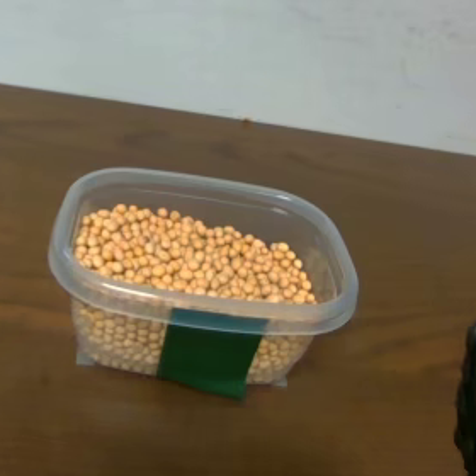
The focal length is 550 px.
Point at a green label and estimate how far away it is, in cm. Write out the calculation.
Pixel: (206, 357)
Endpoints: (166, 340), (252, 359)
Span in pixels = √((252 - 166)² + (359 - 340)²) = 88 px
Actual span ≈ 4.5 cm
Distance = focal length · actual span / span in pixels = 550 · 4.5 / 88 = 28.1 cm
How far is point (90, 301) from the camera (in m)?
0.255
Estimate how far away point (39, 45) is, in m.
0.577
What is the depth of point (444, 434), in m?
0.294
